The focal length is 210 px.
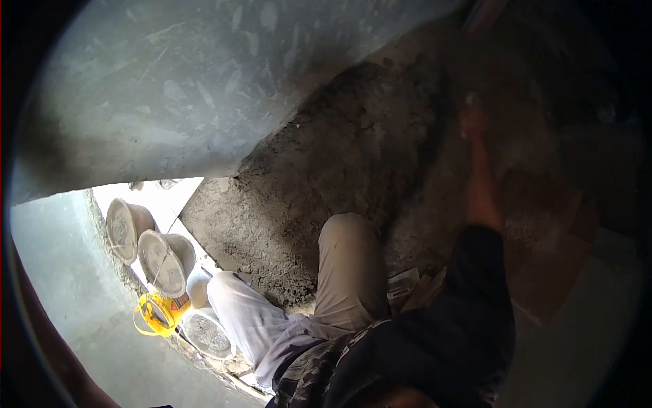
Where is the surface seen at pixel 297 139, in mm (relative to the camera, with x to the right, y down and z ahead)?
(-109, -232, 627)

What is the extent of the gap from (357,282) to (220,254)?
0.548 metres

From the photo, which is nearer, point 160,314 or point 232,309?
point 232,309

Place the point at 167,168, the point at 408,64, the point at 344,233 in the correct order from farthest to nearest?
1. the point at 408,64
2. the point at 344,233
3. the point at 167,168

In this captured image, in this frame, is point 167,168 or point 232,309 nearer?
point 167,168

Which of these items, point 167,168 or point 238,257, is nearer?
point 167,168

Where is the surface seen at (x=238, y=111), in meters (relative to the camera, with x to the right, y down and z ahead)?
(-0.179, -0.194, 0.339)

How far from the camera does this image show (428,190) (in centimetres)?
69.6

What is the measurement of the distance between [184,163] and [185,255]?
0.453 metres

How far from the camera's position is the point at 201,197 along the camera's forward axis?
2.143 ft

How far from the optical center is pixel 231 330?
1.494 feet

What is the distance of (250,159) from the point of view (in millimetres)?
602

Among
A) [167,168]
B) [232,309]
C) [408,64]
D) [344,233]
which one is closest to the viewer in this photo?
[167,168]

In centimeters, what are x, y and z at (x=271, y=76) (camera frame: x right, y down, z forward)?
(-11.2, -25.4, 31.7)

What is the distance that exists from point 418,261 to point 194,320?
3.025ft

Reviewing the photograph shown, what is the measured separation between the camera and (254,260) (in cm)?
69.1

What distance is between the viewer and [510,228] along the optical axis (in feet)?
1.672

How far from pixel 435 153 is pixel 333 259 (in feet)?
1.751

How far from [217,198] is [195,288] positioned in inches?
16.94

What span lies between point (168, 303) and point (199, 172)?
0.581 m

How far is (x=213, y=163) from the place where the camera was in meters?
0.428

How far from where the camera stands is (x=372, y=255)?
42.8 centimetres

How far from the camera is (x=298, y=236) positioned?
2.219ft
